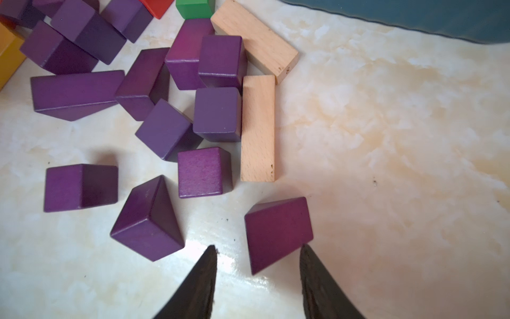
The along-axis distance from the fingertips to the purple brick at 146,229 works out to 23 mm.
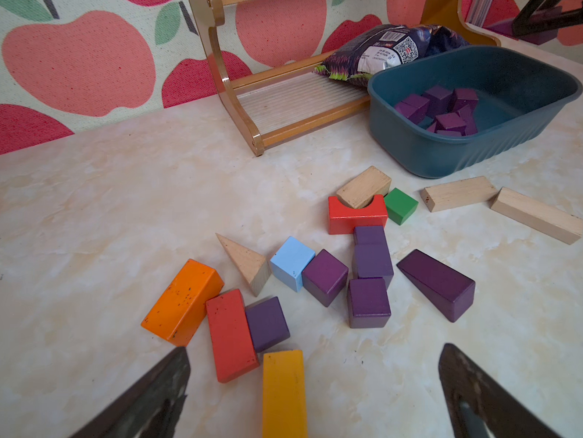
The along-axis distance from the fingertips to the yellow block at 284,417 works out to 27 mm.
